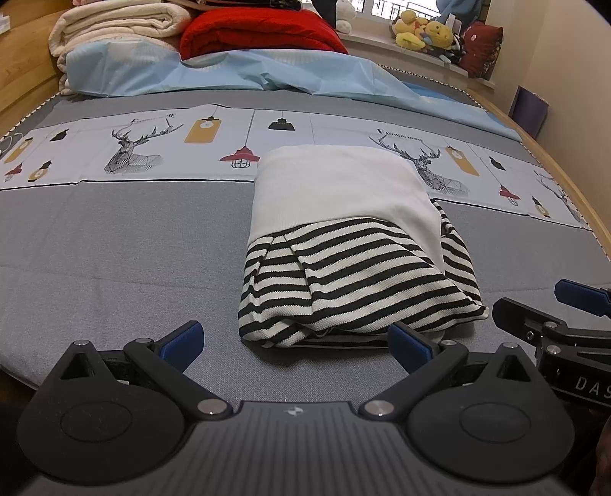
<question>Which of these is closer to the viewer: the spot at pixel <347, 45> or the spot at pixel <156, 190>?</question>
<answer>spot at pixel <156, 190></answer>
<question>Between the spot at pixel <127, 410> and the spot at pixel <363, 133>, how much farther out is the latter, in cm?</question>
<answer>55.7</answer>
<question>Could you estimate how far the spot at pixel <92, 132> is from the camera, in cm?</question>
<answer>53.0</answer>
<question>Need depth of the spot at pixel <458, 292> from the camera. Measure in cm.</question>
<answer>25.6</answer>
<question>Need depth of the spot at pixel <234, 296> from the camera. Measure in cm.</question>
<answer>30.5</answer>
